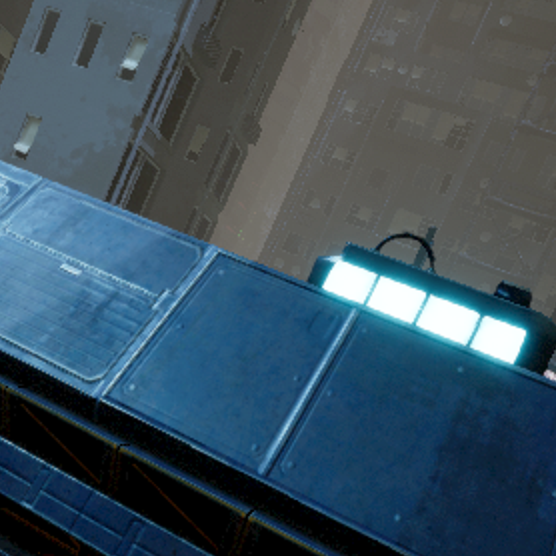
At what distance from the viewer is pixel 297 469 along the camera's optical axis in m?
2.13

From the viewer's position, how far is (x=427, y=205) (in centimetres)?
3997

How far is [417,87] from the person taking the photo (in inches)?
1701

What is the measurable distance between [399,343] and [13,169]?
2011 mm

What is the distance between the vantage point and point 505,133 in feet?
136

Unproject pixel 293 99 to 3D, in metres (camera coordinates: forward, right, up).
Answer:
(74.62, 1.01, 18.81)

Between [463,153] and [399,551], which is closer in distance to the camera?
[399,551]

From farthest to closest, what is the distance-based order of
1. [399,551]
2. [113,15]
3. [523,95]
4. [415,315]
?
[523,95] > [113,15] > [415,315] > [399,551]

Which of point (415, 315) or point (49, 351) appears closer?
point (49, 351)

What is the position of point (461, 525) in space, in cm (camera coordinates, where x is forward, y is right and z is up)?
(206, 58, -80)

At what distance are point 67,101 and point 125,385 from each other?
58.9 ft

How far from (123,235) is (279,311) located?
0.80m

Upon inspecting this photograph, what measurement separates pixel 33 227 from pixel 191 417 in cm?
124

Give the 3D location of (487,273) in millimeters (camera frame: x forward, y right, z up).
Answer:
(39363, 11685, -72)

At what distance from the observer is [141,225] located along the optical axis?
292 centimetres

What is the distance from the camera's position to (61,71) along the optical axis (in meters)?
18.7

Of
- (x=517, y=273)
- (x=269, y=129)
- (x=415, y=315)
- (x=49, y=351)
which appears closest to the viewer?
(x=49, y=351)

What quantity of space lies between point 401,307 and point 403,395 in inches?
49.8

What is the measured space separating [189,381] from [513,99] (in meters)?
43.2

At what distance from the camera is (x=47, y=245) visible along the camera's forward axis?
2.77 metres

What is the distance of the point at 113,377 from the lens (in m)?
2.31

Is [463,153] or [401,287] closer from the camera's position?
[401,287]

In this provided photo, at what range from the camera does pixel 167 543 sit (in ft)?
6.77
